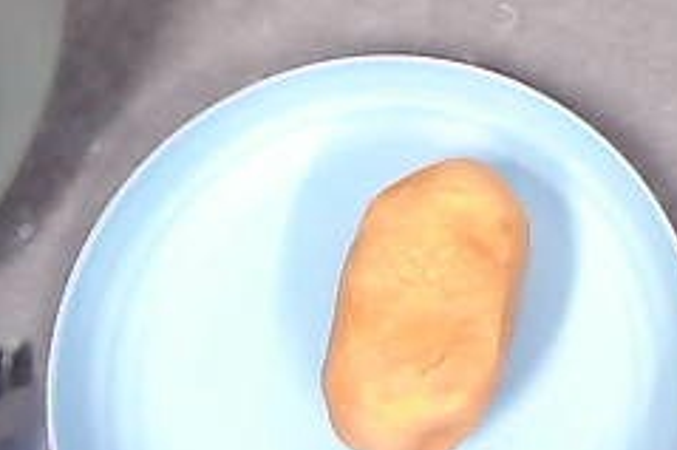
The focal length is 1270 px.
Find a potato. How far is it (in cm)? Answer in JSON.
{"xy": [434, 273], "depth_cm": 35.8}
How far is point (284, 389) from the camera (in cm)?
40.5
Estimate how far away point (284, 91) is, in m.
0.42
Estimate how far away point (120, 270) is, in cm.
41.1
